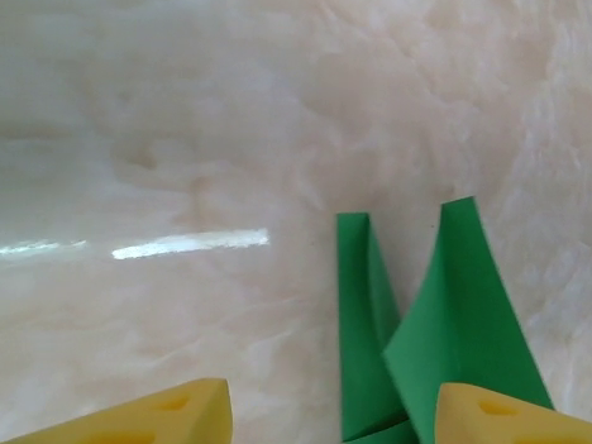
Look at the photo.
Prompt: Using the camera on my hand, how far up or down is the paper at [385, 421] from where I point? Answer in a sentence.
Response: Aligning the fingers with the paper, as seen in the wrist camera, takes a vertical move of 109 millimeters down.

Prompt: How far must I push the gripper forward so the fingertips line up with the paper? Answer in a sentence.
Response: The gripper's remaining advance to be level with the paper is 95 millimeters.

Prompt: Looking at the image, how far left or right of the fingertips is the paper? Answer in a sentence.
Response: The lateral offset of the paper from the gripper fingertips is 23 millimeters to the right.

